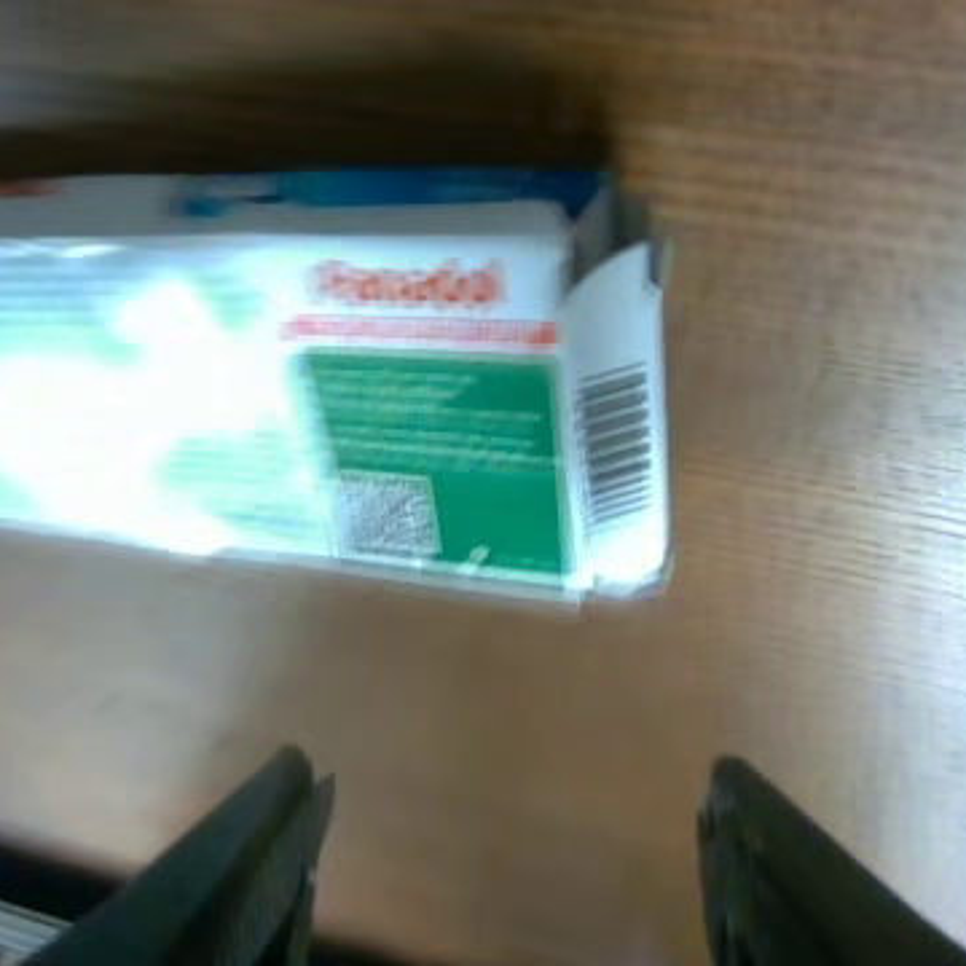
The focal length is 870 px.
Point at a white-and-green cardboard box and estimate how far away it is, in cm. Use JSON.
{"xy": [301, 366], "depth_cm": 9.8}
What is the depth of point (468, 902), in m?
0.238
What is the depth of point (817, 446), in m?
0.119
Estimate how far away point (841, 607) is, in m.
0.136
